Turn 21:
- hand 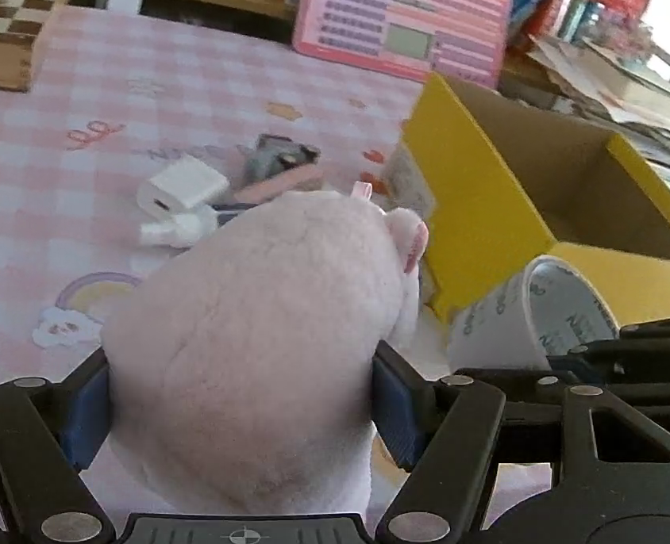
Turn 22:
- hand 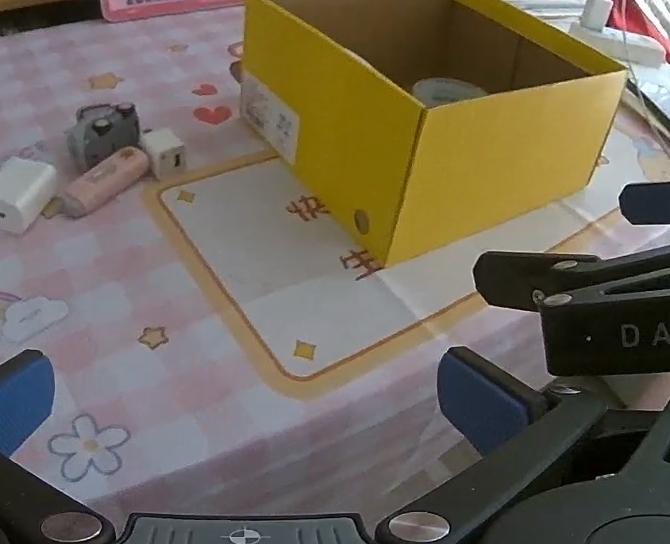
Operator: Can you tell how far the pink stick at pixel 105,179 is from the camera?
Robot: about 400 millimeters
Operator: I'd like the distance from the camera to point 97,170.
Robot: about 401 millimeters
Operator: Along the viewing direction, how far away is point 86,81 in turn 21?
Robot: about 508 millimeters
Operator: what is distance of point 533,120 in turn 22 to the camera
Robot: about 383 millimeters
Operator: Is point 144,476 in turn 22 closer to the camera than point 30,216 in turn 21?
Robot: yes
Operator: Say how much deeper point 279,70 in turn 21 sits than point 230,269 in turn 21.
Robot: about 529 millimeters
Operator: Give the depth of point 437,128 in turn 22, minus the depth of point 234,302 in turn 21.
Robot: 203 millimeters
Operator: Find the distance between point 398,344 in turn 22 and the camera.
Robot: about 353 millimeters
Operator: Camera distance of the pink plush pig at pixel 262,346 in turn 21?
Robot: about 124 millimeters
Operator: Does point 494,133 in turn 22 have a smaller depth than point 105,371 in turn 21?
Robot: no
